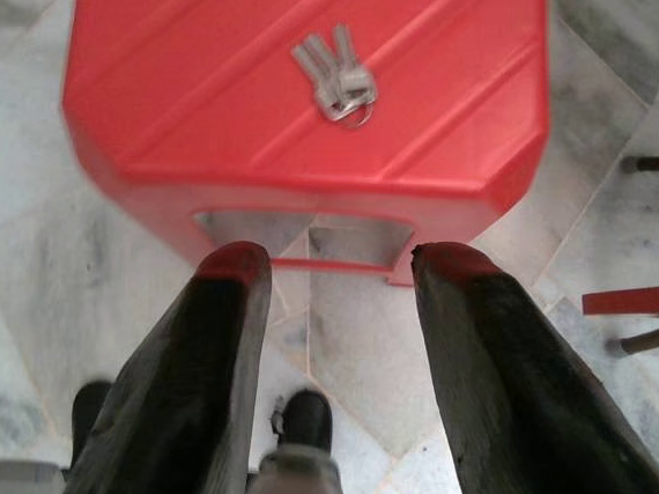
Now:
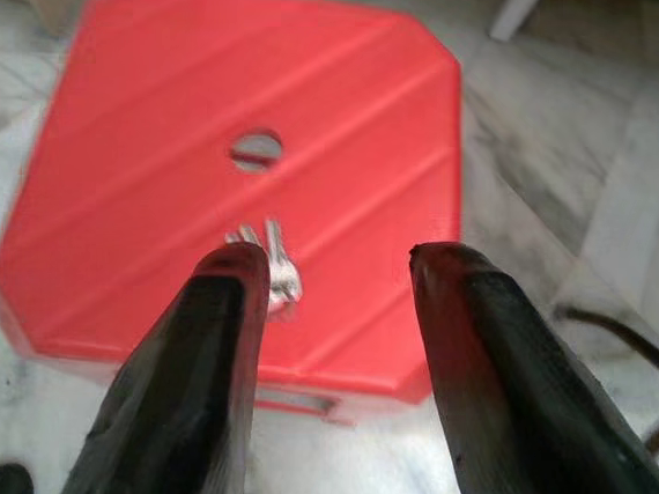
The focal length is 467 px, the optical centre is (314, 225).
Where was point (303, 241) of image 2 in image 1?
[375, 44]
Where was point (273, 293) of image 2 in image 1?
[347, 101]
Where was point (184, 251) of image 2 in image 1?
[248, 67]
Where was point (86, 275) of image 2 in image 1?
[153, 100]
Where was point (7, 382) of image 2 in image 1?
[88, 267]
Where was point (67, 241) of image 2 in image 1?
[128, 68]
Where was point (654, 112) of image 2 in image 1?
out of view
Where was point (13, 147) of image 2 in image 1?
[48, 42]
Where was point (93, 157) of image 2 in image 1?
out of view
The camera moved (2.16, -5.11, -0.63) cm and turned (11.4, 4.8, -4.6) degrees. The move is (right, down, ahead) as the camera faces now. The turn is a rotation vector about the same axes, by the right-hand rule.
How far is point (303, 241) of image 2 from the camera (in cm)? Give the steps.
Same point in image 1: (375, 44)
Lens distortion: small
Corrected for the turn = (375, 44) rotated by (-11.4, -4.8, 4.6) degrees = (343, 149)
Disparity in y = 149 - 241 = -92 px
Pixels from centre = 149 - 225 = -76 px
Depth = (focal length * move down - pixels from centre * move ahead) / disparity = (467 * (-5.11) - (-76) * (-0.63)) / (-92) = (-2386.37 - 47.88) / (-92) = -2434.25 / (-92) = 26.5 cm
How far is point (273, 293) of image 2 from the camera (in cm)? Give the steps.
Same point in image 1: (347, 101)
Lens distortion: small
Corrected for the turn = (347, 101) rotated by (-11.4, -4.8, 4.6) degrees = (313, 198)
Disparity in y = 198 - 293 = -95 px
Pixels from centre = 198 - 225 = -27 px
Depth = (focal length * move down - pixels from centre * move ahead) / disparity = (467 * (-5.11) - (-27) * (-0.63)) / (-95) = (-2386.37 - 17.01) / (-95) = -2403.38 / (-95) = 25.3 cm
